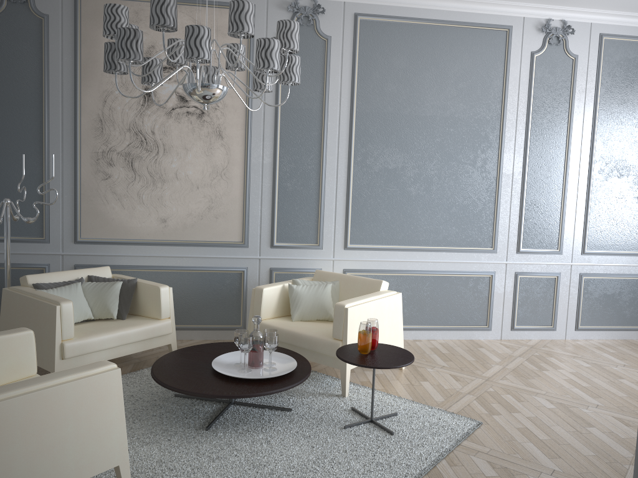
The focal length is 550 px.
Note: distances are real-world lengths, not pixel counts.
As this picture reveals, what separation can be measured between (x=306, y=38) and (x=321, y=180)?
3.59ft

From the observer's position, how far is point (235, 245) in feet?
14.1

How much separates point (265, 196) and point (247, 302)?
85cm

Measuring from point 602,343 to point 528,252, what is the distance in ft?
3.35

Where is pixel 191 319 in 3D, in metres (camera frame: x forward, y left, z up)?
(4.31, 1.00, -0.71)

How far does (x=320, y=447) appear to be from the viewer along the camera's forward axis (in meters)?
2.66

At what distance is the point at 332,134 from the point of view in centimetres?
433

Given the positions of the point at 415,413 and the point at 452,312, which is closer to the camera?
the point at 415,413

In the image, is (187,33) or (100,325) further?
(100,325)

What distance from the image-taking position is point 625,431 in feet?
9.81

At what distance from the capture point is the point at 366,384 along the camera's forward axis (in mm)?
3535

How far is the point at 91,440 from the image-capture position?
2038 millimetres

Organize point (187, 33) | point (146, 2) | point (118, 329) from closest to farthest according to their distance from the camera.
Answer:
point (187, 33), point (118, 329), point (146, 2)

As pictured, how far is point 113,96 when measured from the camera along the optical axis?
161 inches

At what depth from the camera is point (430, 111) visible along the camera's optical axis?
442 centimetres

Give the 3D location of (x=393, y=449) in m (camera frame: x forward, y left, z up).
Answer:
(2.67, -0.36, -1.06)

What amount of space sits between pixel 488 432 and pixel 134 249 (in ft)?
9.15

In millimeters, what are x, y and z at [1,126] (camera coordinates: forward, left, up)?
(3999, 2298, 749)

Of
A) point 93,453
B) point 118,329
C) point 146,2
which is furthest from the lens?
point 146,2

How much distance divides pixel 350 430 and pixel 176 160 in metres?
2.40

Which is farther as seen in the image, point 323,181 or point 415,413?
point 323,181

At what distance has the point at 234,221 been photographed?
14.1 ft

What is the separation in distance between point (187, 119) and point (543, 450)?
319cm
